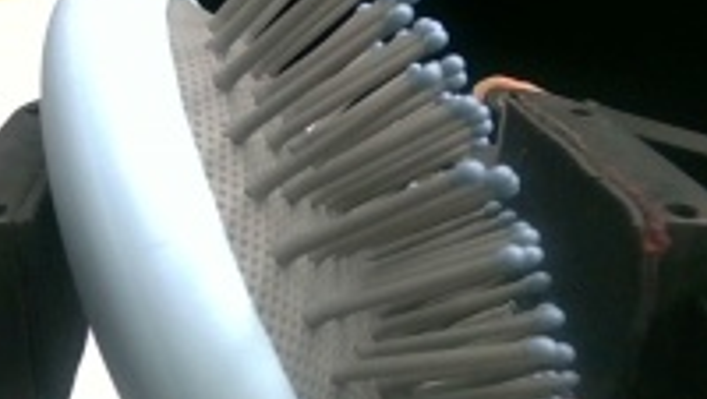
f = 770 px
What's the distance between the surface at (199, 323) and the surface at (213, 259)? Reply in plain English.
Answer: Measured point to point, the surface at (199, 323) and the surface at (213, 259) are 6 mm apart.
Give the depth of the surface at (199, 323) relative to the camera. Reply in plain English.
Answer: From the viewpoint of this photo, the surface at (199, 323) is 71 mm away.
Does the surface at (312, 185) fall at a range of less than 35 mm from the camera?
Answer: No
Report the depth value at the surface at (213, 259). Reply in plain English.
Answer: The surface at (213, 259) appears at a camera distance of 73 mm.
